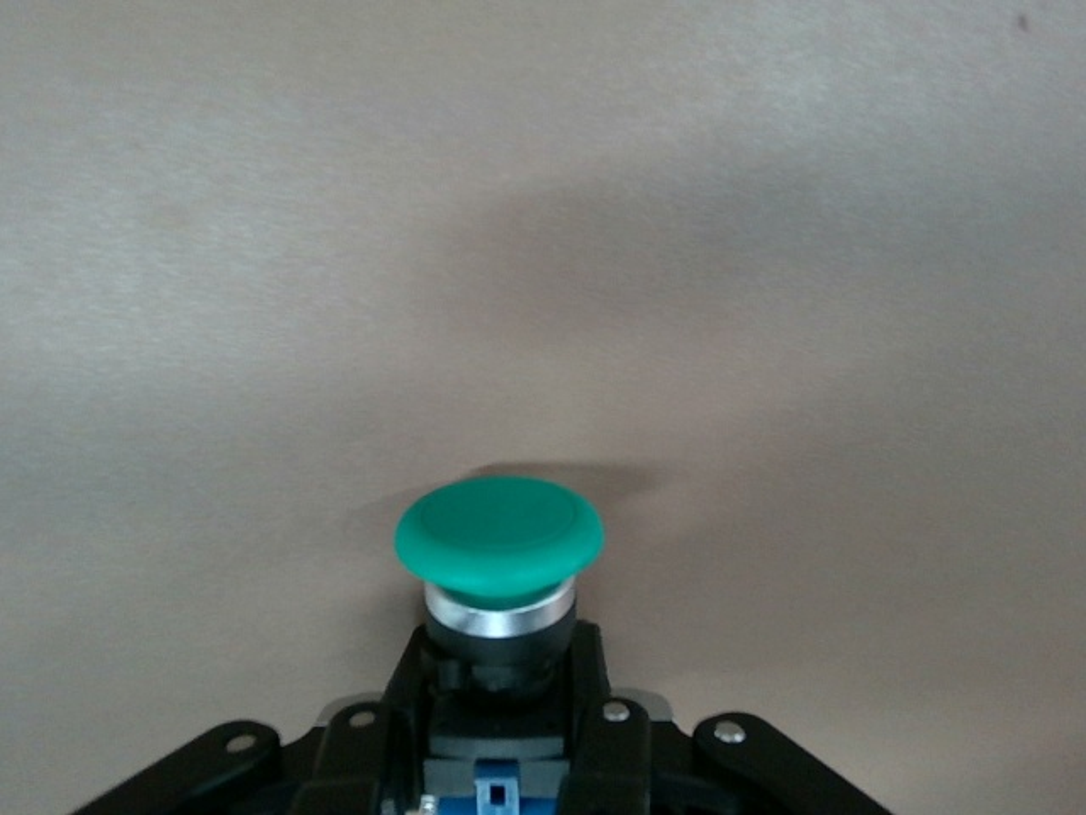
**Can you estimate how wide the green-capped button actually is (inches)?**
That'd be about 1.5 in.

**How far is the green-capped button from where the picture was taken (inches)?**
Depth: 4.5 in.

